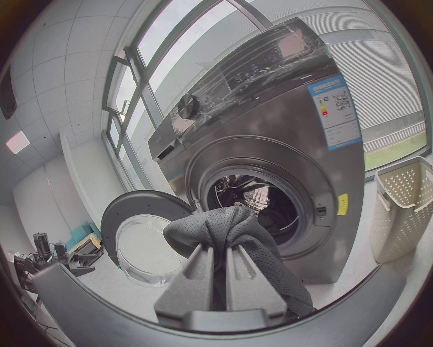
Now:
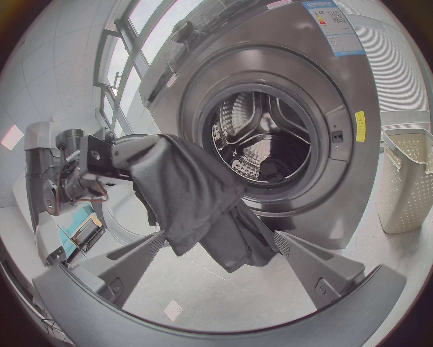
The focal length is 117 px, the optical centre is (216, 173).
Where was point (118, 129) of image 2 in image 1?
[123, 153]
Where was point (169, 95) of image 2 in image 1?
[178, 160]
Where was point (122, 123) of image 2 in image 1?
[127, 149]
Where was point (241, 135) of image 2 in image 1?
[242, 182]
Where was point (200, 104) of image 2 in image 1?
[205, 174]
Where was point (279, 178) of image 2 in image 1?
[274, 230]
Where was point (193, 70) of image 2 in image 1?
[199, 147]
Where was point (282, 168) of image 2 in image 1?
[278, 219]
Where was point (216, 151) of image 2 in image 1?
[219, 204]
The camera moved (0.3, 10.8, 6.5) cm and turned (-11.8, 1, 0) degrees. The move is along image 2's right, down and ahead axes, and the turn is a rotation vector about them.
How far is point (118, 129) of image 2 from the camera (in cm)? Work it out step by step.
Same point in image 1: (123, 153)
Lens distortion: too large to triangulate
Depth ≈ 242.5 cm
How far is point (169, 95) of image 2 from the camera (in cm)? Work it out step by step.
Same point in image 1: (178, 160)
Lens distortion: too large to triangulate
Depth ≈ 28.4 cm
